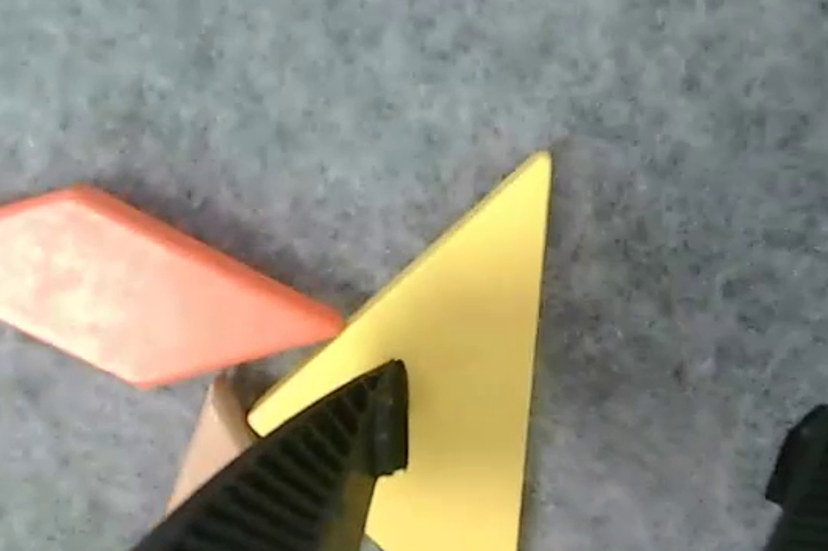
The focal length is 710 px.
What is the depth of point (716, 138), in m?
0.13
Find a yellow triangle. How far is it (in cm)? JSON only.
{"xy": [449, 381], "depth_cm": 12.8}
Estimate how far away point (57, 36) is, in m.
0.12
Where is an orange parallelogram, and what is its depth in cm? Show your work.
Position in the image: (121, 302)
Edge pixels: (97, 367), (165, 223)
Apparent size = √((165 - 97)² + (367 - 223)²) = 159 px
Actual size ≈ 2.8 cm
Distance = focal length · actual size / apparent size = 710 · 2.8 / 159 = 12.5 cm
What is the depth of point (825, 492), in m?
0.09
